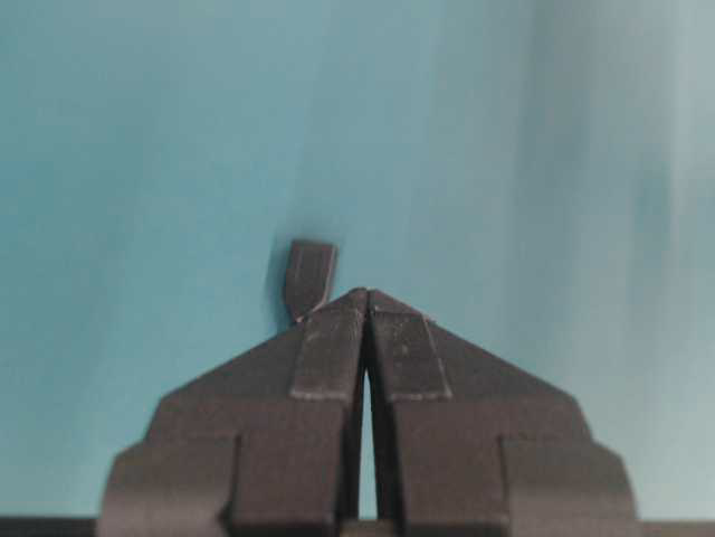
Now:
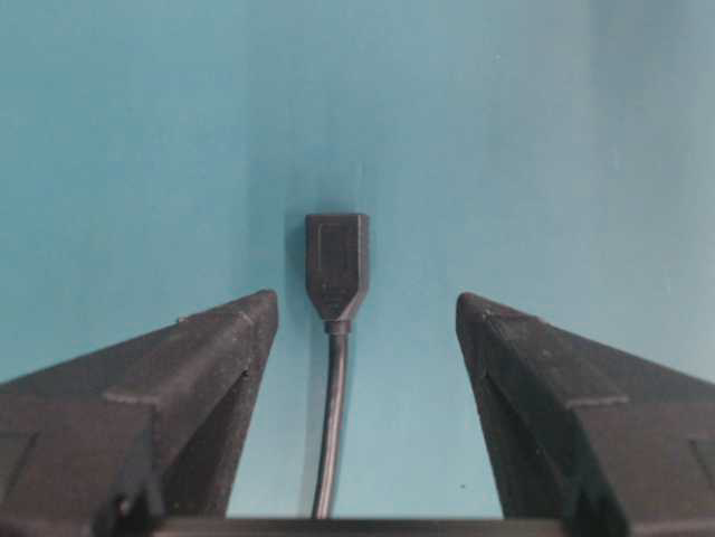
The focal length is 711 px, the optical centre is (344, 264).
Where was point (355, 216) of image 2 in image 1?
[330, 245]
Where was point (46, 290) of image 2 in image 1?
[72, 259]
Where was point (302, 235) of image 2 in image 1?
[286, 254]
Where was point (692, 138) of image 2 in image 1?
[571, 244]
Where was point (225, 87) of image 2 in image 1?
[248, 140]
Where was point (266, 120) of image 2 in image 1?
[274, 169]
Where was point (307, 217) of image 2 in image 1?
[292, 243]
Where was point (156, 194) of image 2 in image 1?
[180, 204]
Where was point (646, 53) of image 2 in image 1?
[547, 180]
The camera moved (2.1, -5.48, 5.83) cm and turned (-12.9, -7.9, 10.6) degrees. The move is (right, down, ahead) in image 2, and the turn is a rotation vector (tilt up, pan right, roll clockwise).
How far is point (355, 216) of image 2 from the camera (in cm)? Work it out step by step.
Match in image 1: (330, 245)
Lens distortion: small
Without the rotation = (330, 245) rotated by (12.9, 7.9, -10.6) degrees = (411, 75)
Disparity in y = 75 - 216 = -141 px
Pixels from centre = 75 - 264 = -189 px
Depth = (focal length × move down - pixels from centre × move ahead) / disparity = (711 × (-5.48) - (-189) × 5.83) / (-141) = (-3896.28 - (-1101.87)) / (-141) = -2794.41 / (-141) = 19.8 cm
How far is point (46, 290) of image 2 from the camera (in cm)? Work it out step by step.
Match in image 1: (72, 259)
Lens distortion: small
Without the rotation = (72, 259) rotated by (12.9, 7.9, -10.6) degrees = (164, 141)
Disparity in y = 141 - 290 = -149 px
Pixels from centre = 141 - 264 = -123 px
Depth = (focal length × move down - pixels from centre × move ahead) / disparity = (711 × (-5.48) - (-123) × 5.83) / (-149) = (-3896.28 - (-717.09)) / (-149) = -3179.19 / (-149) = 21.3 cm
